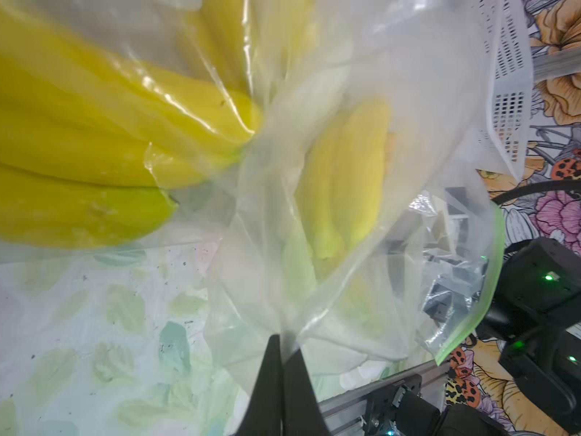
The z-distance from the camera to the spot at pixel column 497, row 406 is 60.3 cm.
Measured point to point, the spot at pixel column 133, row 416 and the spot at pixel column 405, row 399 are 43.9 cm apart.
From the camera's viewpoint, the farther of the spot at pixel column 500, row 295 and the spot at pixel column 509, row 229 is the spot at pixel column 509, row 229.
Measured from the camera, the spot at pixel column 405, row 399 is 44.1 cm away.
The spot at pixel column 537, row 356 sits 26.5 cm from the camera.
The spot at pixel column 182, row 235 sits 19.2 cm from the camera.
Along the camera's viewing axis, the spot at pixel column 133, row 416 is 18.1 cm out.
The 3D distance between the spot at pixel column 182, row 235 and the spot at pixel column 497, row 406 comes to 81.5 cm.
